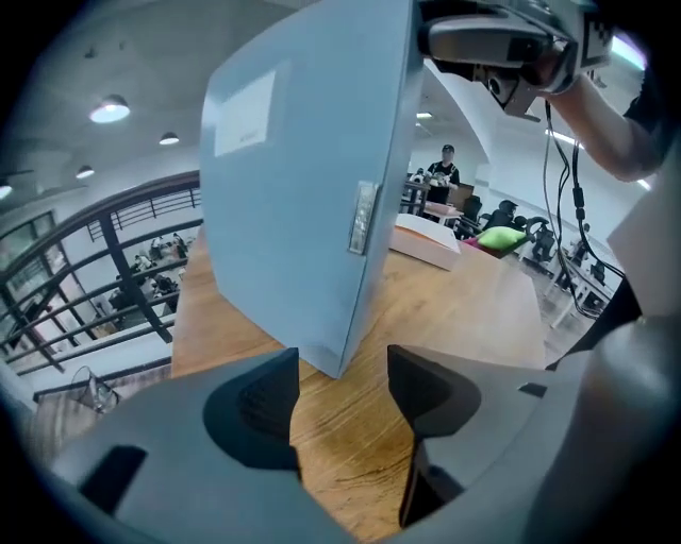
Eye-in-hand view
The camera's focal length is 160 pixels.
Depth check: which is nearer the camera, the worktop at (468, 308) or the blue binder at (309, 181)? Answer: blue binder
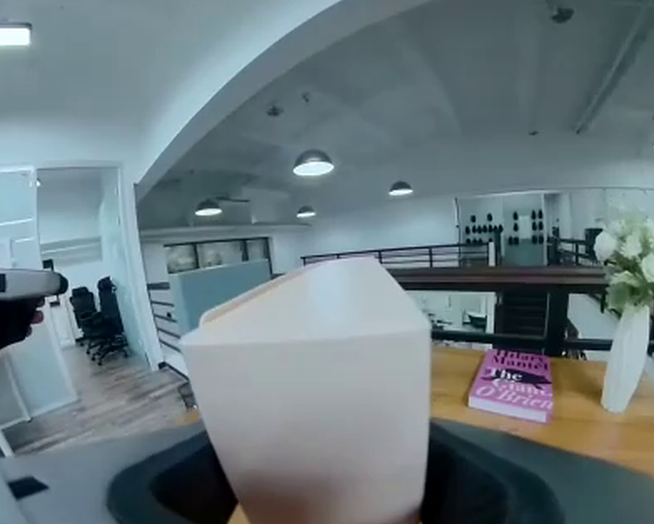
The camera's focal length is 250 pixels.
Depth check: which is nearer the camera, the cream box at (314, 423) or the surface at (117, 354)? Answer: cream box at (314, 423)
